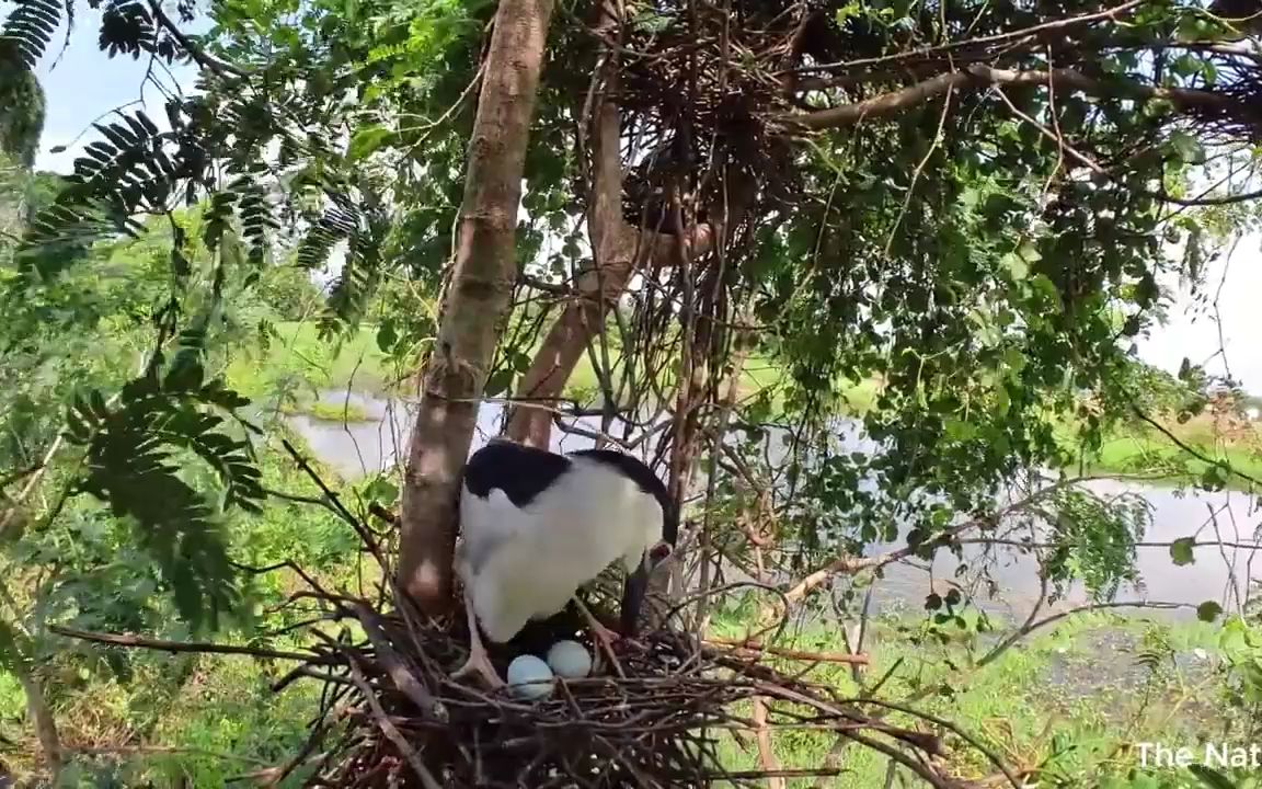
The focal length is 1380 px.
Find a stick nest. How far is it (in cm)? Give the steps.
Location: (558, 728)
Endpoints: (296, 672), (937, 738)
Size in pixels = √((937 − 296)² + (738 − 672)²) = 644 px
Physical size ≈ 56.9 cm
Distance from the camera = focal length × physical size ÷ size in pixels = 1380 × 56.9 ÷ 644 = 121.9 cm
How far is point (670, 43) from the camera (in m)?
1.491
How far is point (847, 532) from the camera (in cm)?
205.1
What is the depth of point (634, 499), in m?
1.324
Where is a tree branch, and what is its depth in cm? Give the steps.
Location: (1001, 79)
Endpoints: (778, 116), (1236, 101)
Size in pixels = √((1236 − 778)² + (116 − 101)²) = 458 px
Physical size ≈ 52.4 cm
Distance from the camera = focal length × physical size ÷ size in pixels = 1380 × 52.4 ÷ 458 = 157.9 cm
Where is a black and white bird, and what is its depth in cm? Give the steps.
Location: (554, 538)
Endpoints: (466, 589), (661, 480)
Size in pixels = √((661 − 466)² + (589 − 480)²) = 223 px
Physical size ≈ 20.9 cm
Distance from the camera = focal length × physical size ÷ size in pixels = 1380 × 20.9 ÷ 223 = 129.3 cm
